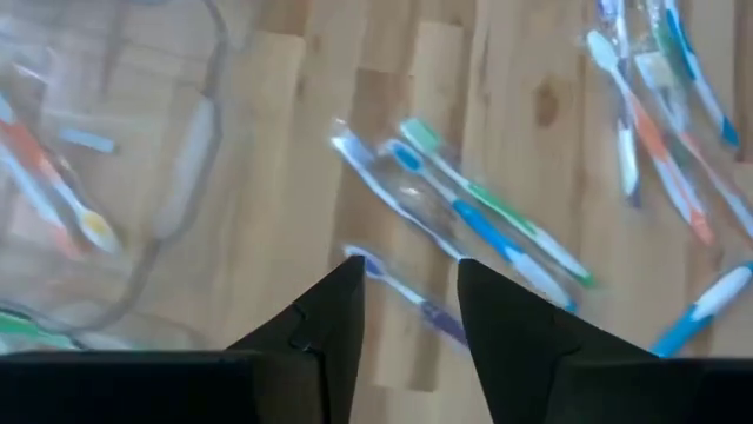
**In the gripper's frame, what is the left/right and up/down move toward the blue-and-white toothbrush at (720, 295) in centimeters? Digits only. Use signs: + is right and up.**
[24.9, -9.9]

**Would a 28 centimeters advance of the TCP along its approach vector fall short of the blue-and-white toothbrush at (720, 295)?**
No.

